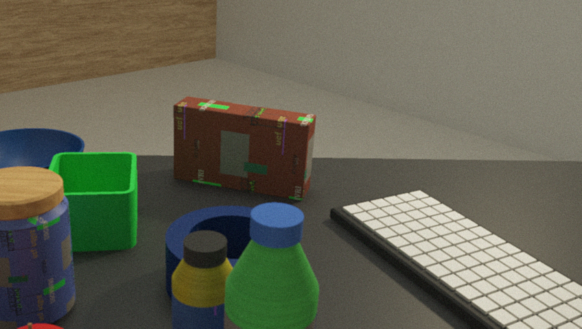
> The keyboard at pixel column 464, row 263 to the bottle at pixel column 272, row 275, how far?
Options: 12 inches | 3 inches | 6 inches | 1 inch
12 inches
> How far is the box at pixel column 243, row 147 located from the spot at pixel column 66, row 260?
Options: 7 inches | 27 inches | 17 inches | 11 inches
11 inches
> Find the depth of the bottle at pixel column 272, row 275.
Options: 13 inches | 25 inches
13 inches
> depth of the spot at pixel column 510, row 288
Options: 9 inches | 6 inches | 14 inches | 21 inches
21 inches
> Give me the range from the camera to the keyboard at pixel column 464, row 263.
Options: 8 inches | 14 inches | 5 inches | 23 inches
23 inches
> Give me the range from the camera to the spot at pixel column 320, row 302.
Options: 66 inches | 21 inches | 37 inches
21 inches
> I'm wondering how far the spot at pixel column 140, row 236 is from the spot at pixel column 510, row 288.
Options: 14 inches | 7 inches | 2 inches | 4 inches
14 inches
> Which is nearest the camera out of the spot at pixel column 140, row 236 and the box at pixel column 243, row 147?
Options: the box at pixel column 243, row 147 | the spot at pixel column 140, row 236
the spot at pixel column 140, row 236
